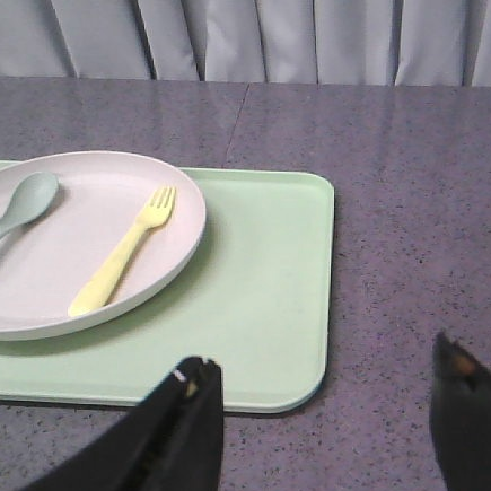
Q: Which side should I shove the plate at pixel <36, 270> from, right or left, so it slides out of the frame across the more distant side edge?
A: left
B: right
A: A: left
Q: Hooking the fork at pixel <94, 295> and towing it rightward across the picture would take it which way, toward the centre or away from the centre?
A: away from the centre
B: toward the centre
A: B: toward the centre
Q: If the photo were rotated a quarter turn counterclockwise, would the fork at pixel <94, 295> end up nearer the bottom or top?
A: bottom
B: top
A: A: bottom
